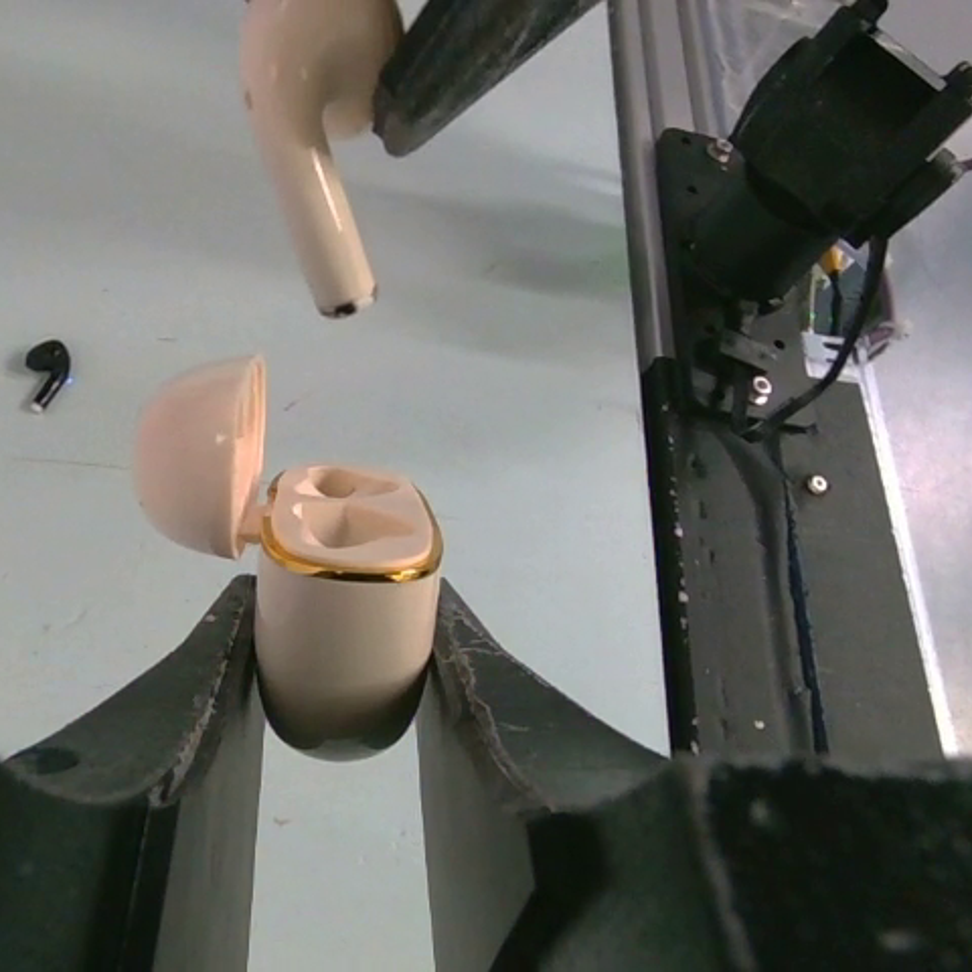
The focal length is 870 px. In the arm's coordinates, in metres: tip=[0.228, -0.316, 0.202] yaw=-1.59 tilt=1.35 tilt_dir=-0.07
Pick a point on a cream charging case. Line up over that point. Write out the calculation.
Cream charging case: at (343, 531)
Where the gripper would land: (349, 598)
Error right in the image ~ -0.008 m
Error up in the image ~ -0.006 m, after correcting for the viewing angle (in raw pixels, the point is above the landing spot)
Image right, in the arm's axes = (cos(yaw), sin(yaw)) = (cos(-1.59), sin(-1.59)) = (-0.019, -1.000)
Image up, in the arm's axes = (-sin(yaw), cos(yaw)) = (1.000, -0.019)
Move = error right * image right + error up * image up = -0.008 * (-0.019, -1.000) + (-0.006) * (1.000, -0.019) = (-0.006, 0.008) m
Target = tip + move = (0.228, -0.316) + (-0.006, 0.008) = (0.222, -0.308) m
Length of the move = sqrt((-0.006)**2 + 0.008**2) = 0.010 m
Lined up before moving (within 0.02 m)? 0.010 < 0.02, so yes
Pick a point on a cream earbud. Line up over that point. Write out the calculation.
Cream earbud: at (312, 41)
Where the gripper would land: (349, 598)
Error right in the image ~ -0.019 m
Error up in the image ~ 0.016 m
Image right, in the arm's axes = (cos(yaw), sin(yaw)) = (cos(-1.59), sin(-1.59)) = (-0.019, -1.000)
Image up, in the arm's axes = (-sin(yaw), cos(yaw)) = (1.000, -0.019)
Move = error right * image right + error up * image up = -0.019 * (-0.019, -1.000) + 0.016 * (1.000, -0.019) = (0.016, 0.019) m
Target = tip + move = (0.228, -0.316) + (0.016, 0.019) = (0.244, -0.297) m
Length of the move = sqrt(0.016**2 + 0.019**2) = 0.025 m
Lined up before moving (within 0.02 m)? 0.025 >= 0.02, so no
